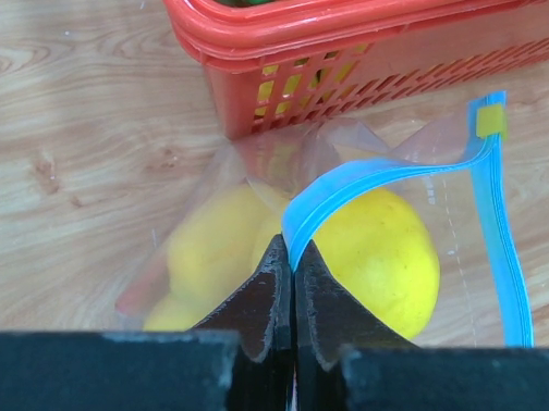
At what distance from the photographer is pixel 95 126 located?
0.373 meters

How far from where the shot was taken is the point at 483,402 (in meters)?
0.032

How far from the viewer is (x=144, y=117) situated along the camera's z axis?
0.379 m

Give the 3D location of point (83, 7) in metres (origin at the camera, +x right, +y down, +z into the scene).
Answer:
(-0.156, -0.163, 0.386)

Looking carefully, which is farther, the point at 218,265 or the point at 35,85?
the point at 35,85

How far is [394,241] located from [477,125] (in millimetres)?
56

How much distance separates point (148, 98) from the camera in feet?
1.254

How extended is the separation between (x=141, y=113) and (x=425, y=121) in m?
0.243

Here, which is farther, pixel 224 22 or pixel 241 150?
pixel 241 150

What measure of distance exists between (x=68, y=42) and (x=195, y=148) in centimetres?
13.3

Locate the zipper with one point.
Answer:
(500, 252)

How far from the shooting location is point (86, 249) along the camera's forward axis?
0.358 m

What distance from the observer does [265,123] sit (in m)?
0.331

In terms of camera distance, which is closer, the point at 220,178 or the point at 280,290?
the point at 280,290

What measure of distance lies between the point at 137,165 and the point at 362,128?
0.184 meters

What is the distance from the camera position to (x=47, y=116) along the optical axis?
369 mm

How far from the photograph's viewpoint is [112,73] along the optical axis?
38.1 centimetres

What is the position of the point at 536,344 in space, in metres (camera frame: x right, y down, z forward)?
(0.225, 0.120, 0.395)
